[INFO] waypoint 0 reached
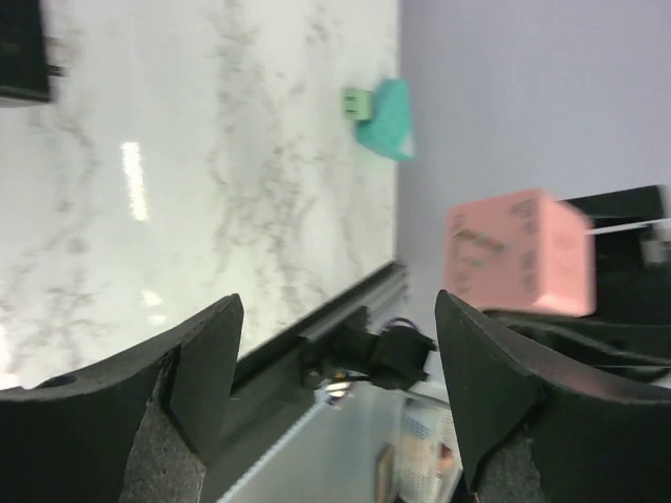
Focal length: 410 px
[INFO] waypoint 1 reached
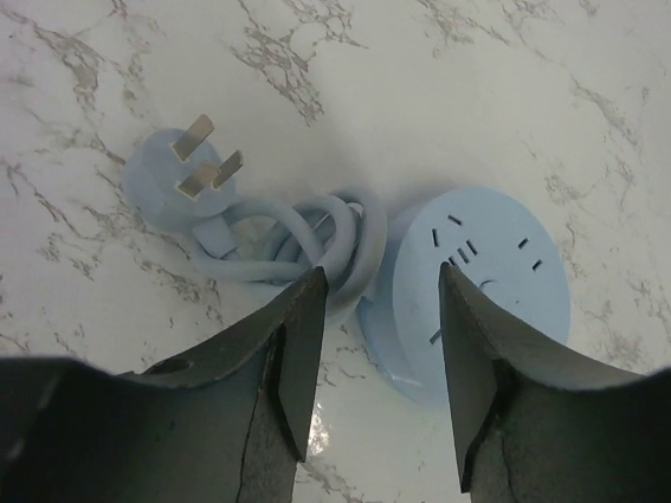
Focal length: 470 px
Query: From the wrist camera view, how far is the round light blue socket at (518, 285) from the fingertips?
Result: About 8.8 centimetres straight-line.
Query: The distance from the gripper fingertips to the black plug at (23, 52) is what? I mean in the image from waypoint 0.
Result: roughly 20.9 centimetres
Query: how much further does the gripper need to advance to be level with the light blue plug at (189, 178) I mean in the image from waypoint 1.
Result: 3.8 centimetres along the approach axis.
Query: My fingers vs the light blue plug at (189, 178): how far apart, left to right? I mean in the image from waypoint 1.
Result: Just about 6.9 centimetres left.
